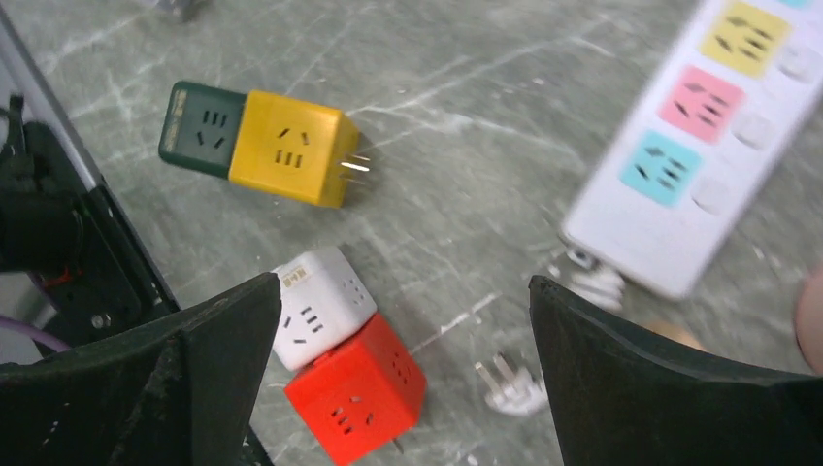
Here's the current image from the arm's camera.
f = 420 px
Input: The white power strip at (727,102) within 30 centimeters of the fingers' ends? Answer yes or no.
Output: yes
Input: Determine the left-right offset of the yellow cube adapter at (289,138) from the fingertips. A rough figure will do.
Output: 7 centimeters left
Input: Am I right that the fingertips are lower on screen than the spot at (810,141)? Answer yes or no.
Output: yes
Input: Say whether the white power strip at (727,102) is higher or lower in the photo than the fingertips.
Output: higher
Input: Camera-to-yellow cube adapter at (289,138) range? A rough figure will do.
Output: about 25 centimeters
